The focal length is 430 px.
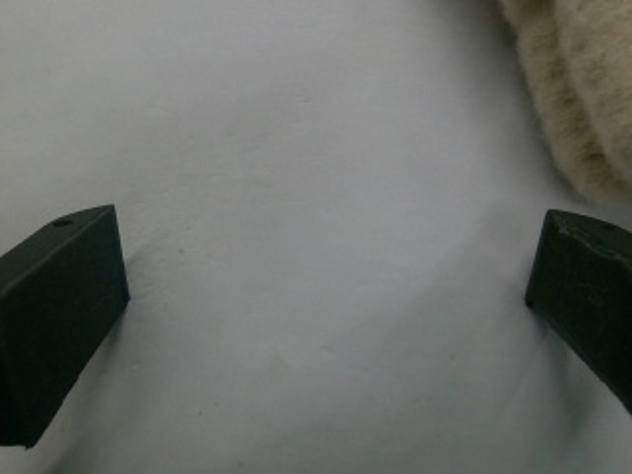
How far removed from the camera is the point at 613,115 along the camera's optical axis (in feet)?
0.324

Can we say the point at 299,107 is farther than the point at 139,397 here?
Yes

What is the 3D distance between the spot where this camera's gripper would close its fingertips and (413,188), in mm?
24

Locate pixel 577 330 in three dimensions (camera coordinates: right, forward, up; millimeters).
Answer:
(47, 78, -17)

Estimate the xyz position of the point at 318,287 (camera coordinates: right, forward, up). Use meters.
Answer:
(0.001, 0.099, -0.012)

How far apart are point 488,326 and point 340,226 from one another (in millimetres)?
41

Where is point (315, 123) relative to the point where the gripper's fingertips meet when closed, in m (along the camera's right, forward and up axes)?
(-0.006, 0.007, 0.033)

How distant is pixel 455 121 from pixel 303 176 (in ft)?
0.155

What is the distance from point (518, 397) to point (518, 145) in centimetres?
6.7

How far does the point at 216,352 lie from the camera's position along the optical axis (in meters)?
0.092

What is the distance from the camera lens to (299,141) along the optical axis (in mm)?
116

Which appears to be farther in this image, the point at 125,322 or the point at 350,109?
the point at 350,109

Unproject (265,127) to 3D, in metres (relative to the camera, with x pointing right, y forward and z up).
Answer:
(-0.014, 0.117, 0.030)

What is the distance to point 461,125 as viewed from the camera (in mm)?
122

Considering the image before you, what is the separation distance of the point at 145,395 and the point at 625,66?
0.414 ft

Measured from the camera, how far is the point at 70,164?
0.356ft

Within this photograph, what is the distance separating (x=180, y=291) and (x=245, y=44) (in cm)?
7.9

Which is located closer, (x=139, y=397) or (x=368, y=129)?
(x=139, y=397)

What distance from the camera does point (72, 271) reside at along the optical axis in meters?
0.069

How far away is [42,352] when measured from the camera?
0.199 feet

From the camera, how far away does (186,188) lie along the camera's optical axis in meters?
0.108

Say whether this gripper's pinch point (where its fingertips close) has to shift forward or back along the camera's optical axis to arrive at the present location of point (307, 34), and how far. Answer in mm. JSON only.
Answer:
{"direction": "forward", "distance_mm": 21}

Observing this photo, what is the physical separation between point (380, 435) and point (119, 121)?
0.102 meters

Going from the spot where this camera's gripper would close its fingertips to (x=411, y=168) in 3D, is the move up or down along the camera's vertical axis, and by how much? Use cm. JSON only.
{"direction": "up", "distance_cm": 2.0}

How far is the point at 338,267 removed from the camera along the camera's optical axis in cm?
10.1
